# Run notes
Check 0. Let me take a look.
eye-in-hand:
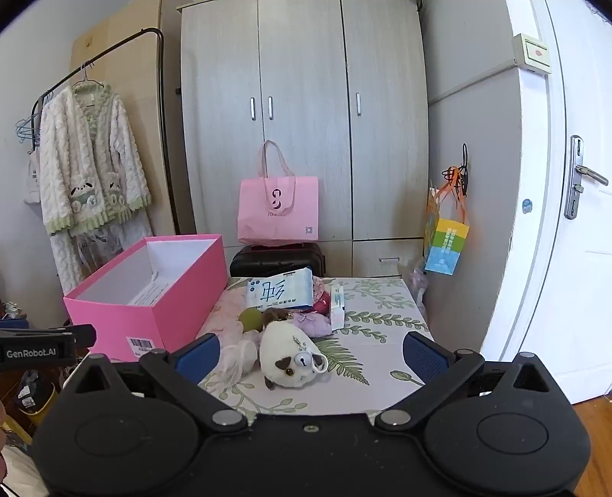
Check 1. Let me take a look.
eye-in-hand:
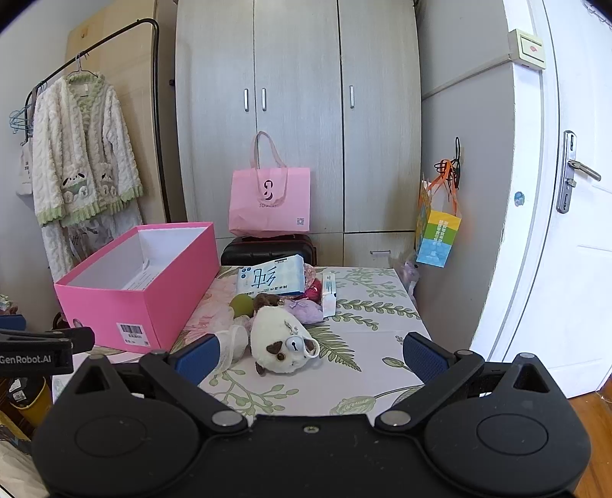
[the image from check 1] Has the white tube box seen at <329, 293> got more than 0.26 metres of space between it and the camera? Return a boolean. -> true
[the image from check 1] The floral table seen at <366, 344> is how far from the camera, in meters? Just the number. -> 0.388
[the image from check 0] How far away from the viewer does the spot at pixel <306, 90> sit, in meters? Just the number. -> 0.980
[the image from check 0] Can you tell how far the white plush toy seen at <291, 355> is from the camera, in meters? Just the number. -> 0.322
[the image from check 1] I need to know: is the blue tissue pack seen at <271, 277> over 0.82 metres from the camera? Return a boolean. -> false
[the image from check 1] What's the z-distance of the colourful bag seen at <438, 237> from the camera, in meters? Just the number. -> 0.825
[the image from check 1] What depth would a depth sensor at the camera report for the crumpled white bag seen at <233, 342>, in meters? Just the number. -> 0.346
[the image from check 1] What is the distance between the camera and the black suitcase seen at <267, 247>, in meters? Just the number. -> 1.079
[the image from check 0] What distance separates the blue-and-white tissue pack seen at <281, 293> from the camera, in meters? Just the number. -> 0.462
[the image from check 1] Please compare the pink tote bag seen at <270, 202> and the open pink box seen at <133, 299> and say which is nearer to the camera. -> open pink box
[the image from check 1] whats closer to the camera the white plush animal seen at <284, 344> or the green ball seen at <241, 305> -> white plush animal
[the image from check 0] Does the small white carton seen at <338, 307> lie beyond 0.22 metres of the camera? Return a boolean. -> true
